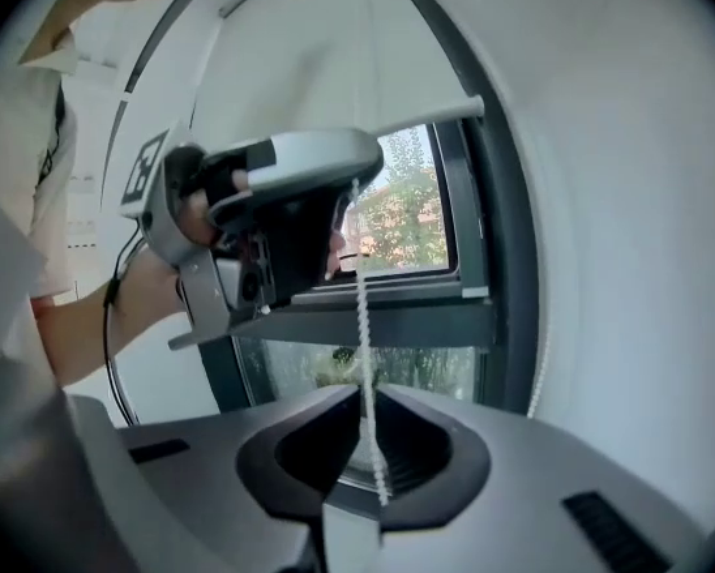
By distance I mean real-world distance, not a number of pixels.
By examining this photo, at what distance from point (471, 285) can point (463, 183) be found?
127 millimetres

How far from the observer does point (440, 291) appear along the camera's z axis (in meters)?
0.24

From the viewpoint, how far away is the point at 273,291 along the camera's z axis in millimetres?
154

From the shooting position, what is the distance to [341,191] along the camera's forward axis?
11.8 cm

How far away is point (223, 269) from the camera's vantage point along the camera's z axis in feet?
0.35

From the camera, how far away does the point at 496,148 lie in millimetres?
157

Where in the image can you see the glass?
(407, 219)

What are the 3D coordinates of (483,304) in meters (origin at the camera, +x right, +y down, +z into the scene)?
(0.164, 0.024, 0.228)

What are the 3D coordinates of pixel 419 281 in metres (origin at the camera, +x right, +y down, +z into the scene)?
(0.085, -0.007, 0.263)

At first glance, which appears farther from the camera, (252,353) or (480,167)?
(252,353)

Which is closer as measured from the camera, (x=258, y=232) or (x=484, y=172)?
(x=258, y=232)

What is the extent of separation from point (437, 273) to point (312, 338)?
31.9 centimetres

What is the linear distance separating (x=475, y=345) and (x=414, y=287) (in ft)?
0.39

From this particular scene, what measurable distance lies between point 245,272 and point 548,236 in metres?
0.25

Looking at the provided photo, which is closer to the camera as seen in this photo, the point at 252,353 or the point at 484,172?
the point at 484,172

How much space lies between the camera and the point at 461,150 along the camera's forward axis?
0.20m

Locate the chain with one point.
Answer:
[362,311]

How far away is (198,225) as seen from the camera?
0.10m

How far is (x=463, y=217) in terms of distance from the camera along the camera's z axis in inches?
8.42
